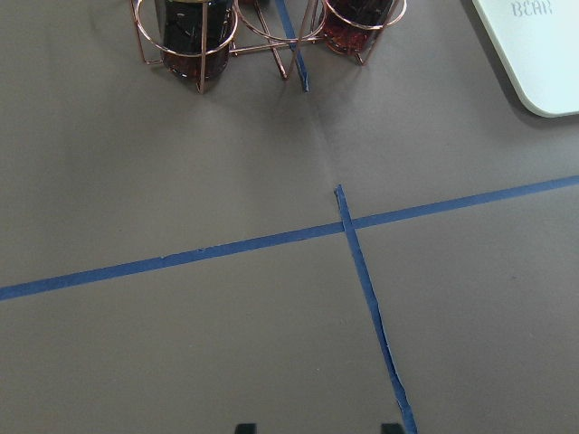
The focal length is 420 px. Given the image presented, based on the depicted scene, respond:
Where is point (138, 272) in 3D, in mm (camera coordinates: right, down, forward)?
(-125, 44, 349)

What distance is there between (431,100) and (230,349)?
331 mm

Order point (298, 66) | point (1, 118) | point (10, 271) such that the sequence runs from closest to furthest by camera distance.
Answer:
point (10, 271)
point (1, 118)
point (298, 66)

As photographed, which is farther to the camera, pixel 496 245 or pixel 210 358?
pixel 496 245

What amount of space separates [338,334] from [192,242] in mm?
148

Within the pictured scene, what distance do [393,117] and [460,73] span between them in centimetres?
10.9

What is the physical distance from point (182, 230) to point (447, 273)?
24.5 cm

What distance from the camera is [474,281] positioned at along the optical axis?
39.4cm

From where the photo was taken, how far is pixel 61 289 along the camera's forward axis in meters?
0.34

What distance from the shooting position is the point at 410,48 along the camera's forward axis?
18.81 inches

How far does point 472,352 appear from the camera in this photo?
370mm

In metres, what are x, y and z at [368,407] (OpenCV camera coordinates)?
(0.064, 0.153, 0.342)

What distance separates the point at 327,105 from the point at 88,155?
233 millimetres

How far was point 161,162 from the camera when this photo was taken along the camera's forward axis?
0.38 metres

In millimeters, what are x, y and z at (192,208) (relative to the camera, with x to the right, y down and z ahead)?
(-87, -10, 374)

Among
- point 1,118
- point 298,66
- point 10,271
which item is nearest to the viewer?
point 10,271

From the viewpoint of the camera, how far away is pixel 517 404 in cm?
36.2

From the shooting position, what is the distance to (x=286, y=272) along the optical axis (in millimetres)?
368

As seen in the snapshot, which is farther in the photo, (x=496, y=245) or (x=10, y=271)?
(x=496, y=245)

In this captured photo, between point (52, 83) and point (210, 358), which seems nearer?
point (210, 358)

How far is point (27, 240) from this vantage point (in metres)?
0.34

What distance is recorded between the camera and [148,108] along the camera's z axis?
398mm

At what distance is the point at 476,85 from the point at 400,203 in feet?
0.60
